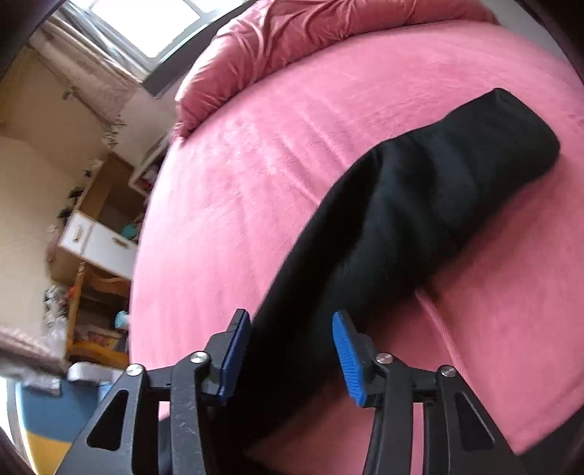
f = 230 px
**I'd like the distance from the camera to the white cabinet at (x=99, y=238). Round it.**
About 1.02 meters.

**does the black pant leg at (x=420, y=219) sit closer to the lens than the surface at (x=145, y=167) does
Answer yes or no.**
Yes.

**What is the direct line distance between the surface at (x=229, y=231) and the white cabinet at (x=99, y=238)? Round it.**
About 1.28 meters.

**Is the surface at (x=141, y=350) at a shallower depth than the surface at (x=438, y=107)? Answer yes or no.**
No.

